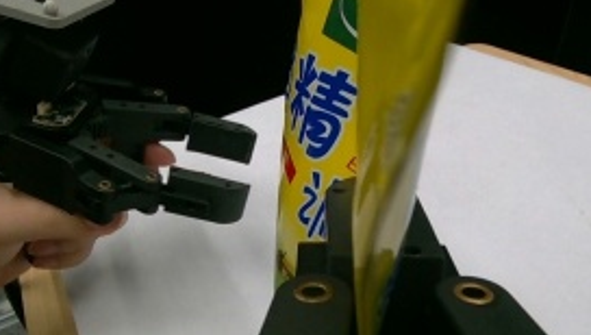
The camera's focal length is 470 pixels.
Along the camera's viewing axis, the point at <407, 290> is 8.0 cm out.
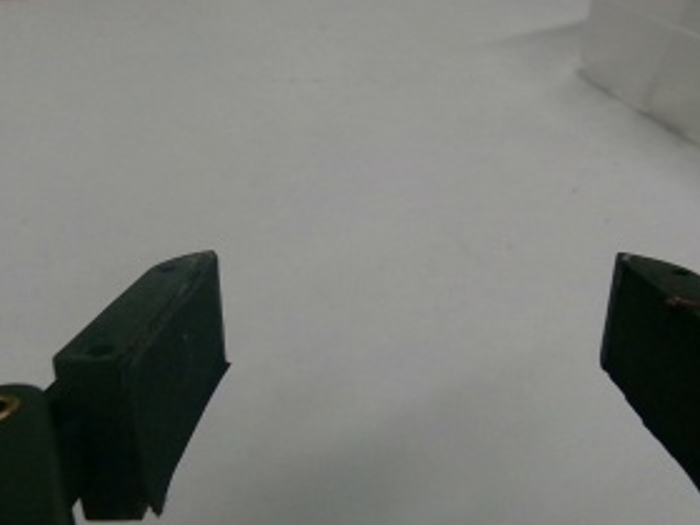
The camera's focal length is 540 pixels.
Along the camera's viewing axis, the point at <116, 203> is 23.4 cm out.
